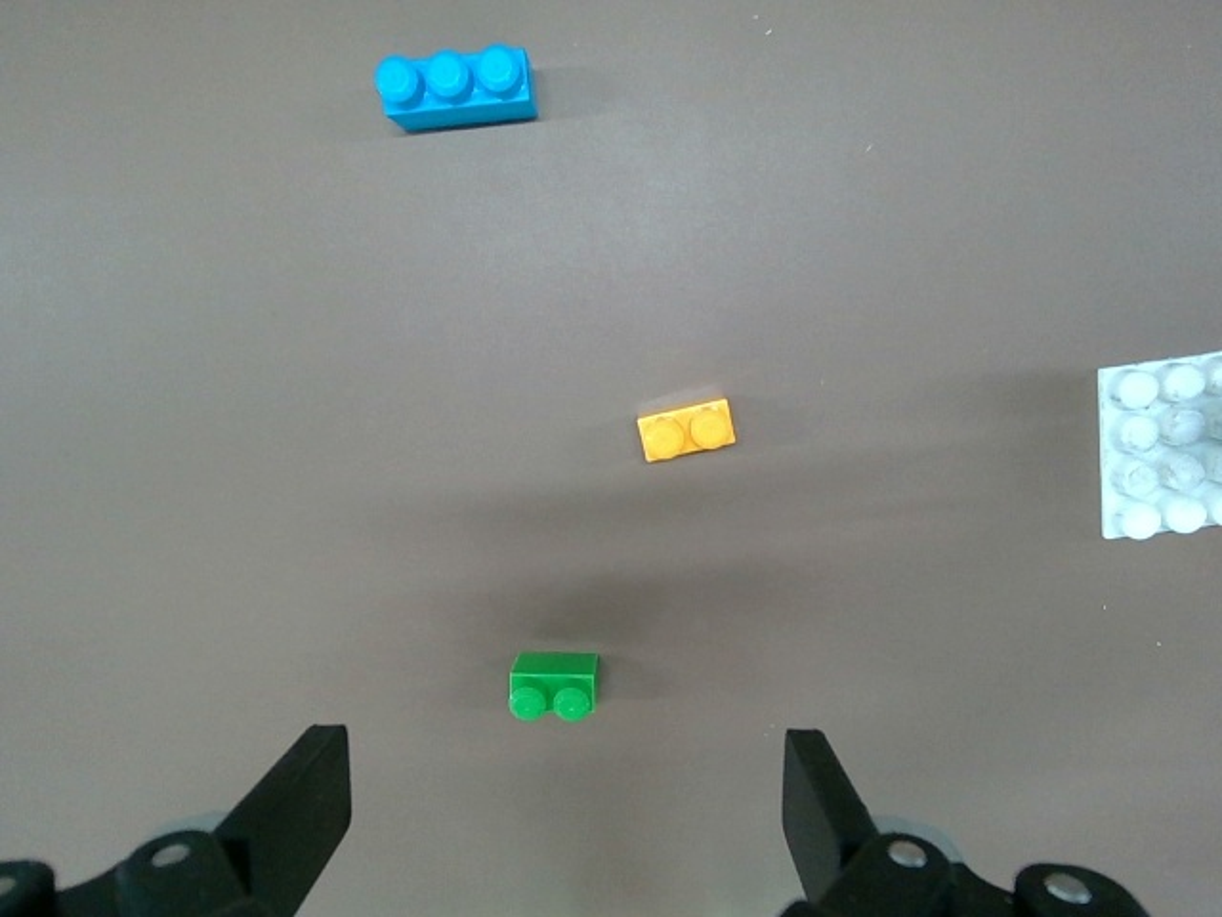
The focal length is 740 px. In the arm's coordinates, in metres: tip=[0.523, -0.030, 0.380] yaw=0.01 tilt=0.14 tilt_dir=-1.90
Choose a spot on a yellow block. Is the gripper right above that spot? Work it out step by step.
Yellow block: at (697, 428)
Where the gripper would land: (626, 438)
Error right in the picture ≈ 0.049 m
Error up in the picture ≈ 0.015 m
Picture right, in the arm's axes = (cos(yaw), sin(yaw)) = (cos(0.01), sin(0.01)) = (1.000, 0.010)
Picture up, in the arm's axes = (-sin(yaw), cos(yaw)) = (-0.010, 1.000)
Move = error right × picture right + error up × picture up = 0.049 × (1.000, 0.010) + 0.015 × (-0.010, 1.000) = (0.049, 0.015) m
Goal = tip + move = (0.523, -0.030) + (0.049, 0.015) = (0.572, -0.015) m
Length of the move = √(0.049² + 0.015²) = 0.051 m
Lined up (within 0.02 m)? 0.051 ≥ 0.02, so no
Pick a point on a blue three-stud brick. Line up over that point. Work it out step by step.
Blue three-stud brick: at (443, 90)
Where the gripper would land: (626, 438)
Error right in the picture ≈ -0.107 m
Error up in the picture ≈ 0.228 m
Picture right, in the arm's axes = (cos(yaw), sin(yaw)) = (cos(0.01), sin(0.01)) = (1.000, 0.010)
Picture up, in the arm's axes = (-sin(yaw), cos(yaw)) = (-0.010, 1.000)
Move = error right × picture right + error up × picture up = -0.107 × (1.000, 0.010) + 0.228 × (-0.010, 1.000) = (-0.109, 0.227) m
Goal = tip + move = (0.523, -0.030) + (-0.109, 0.227) = (0.414, 0.197) m
Length of the move = √((-0.109)² + 0.227²) = 0.252 m
Lined up already (within 0.02 m)? 0.252 ≥ 0.02, so no
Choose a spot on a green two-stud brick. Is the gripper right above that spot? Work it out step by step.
Green two-stud brick: at (558, 682)
Where the gripper would land: (626, 438)
Error right in the picture ≈ -0.051 m
Error up in the picture ≈ -0.172 m
Picture right, in the arm's axes = (cos(yaw), sin(yaw)) = (cos(0.01), sin(0.01)) = (1.000, 0.010)
Picture up, in the arm's axes = (-sin(yaw), cos(yaw)) = (-0.010, 1.000)
Move = error right × picture right + error up × picture up = -0.051 × (1.000, 0.010) + (-0.172) × (-0.010, 1.000) = (-0.049, -0.173) m
Goal = tip + move = (0.523, -0.030) + (-0.049, -0.173) = (0.474, -0.203) m
Length of the move = √((-0.049)² + (-0.173)²) = 0.180 m
Lined up (within 0.02 m)? 0.180 ≥ 0.02, so no
